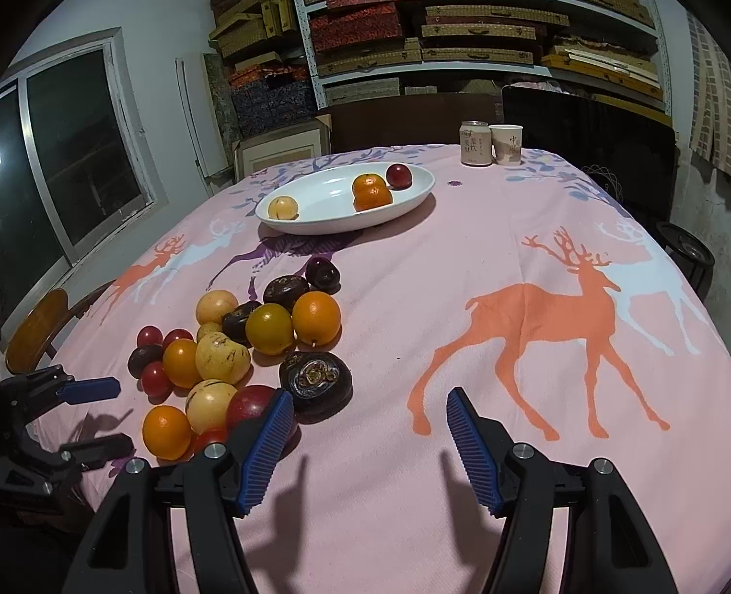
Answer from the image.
the surface at x=151, y=191 camera distance = 119 centimeters
the surface at x=167, y=171 depth from viewpoint = 121 centimeters
depth at the surface at x=407, y=488 = 12 centimeters
the surface at x=263, y=354 camera depth = 22 centimeters
